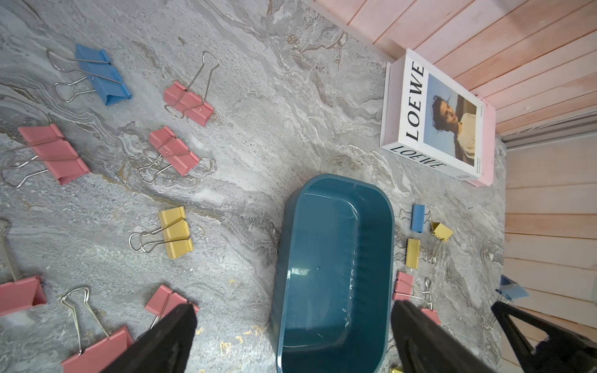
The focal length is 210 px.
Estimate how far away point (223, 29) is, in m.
0.283
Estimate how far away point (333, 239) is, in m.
0.330
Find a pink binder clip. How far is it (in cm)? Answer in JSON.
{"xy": [181, 99], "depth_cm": 24.0}
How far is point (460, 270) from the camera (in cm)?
47.6
